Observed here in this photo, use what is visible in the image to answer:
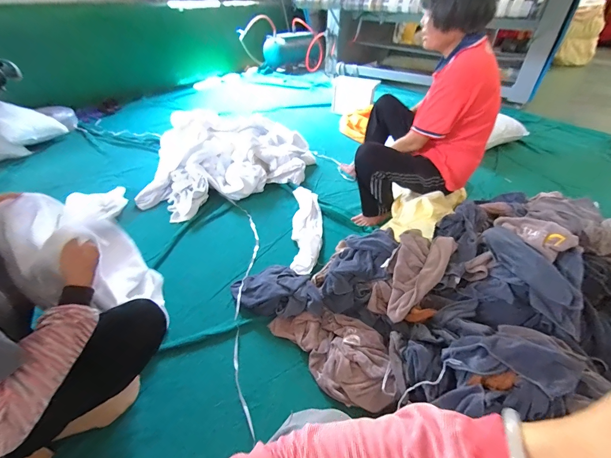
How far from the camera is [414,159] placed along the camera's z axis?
1.187m

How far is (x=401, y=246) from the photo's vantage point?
3.096 ft

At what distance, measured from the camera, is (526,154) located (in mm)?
1967

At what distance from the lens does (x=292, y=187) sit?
158.6 cm

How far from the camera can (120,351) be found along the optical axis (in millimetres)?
612

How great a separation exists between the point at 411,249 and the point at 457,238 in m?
0.214

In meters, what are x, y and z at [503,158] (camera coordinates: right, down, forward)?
(1.263, -0.451, 1.918)

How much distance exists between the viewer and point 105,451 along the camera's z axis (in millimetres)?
696

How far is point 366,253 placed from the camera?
1.018m

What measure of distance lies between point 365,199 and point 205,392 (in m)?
0.923

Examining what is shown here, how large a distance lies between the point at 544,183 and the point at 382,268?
57.03 inches

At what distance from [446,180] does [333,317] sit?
68.2 cm

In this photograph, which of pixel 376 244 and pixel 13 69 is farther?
pixel 376 244

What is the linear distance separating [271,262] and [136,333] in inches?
24.24

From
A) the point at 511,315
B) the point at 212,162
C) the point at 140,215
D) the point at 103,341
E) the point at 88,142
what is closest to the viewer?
the point at 103,341

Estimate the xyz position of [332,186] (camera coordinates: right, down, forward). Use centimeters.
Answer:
(14.6, -23.0, 164.6)

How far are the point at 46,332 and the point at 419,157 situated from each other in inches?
47.13

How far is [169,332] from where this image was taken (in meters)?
0.922

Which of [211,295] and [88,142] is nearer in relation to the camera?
[211,295]

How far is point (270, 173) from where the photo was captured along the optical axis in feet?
5.341

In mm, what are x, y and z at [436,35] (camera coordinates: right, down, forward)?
(446, -658, 1024)

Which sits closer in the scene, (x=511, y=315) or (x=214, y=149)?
(x=511, y=315)

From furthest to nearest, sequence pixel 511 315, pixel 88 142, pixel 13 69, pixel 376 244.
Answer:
1. pixel 88 142
2. pixel 376 244
3. pixel 511 315
4. pixel 13 69
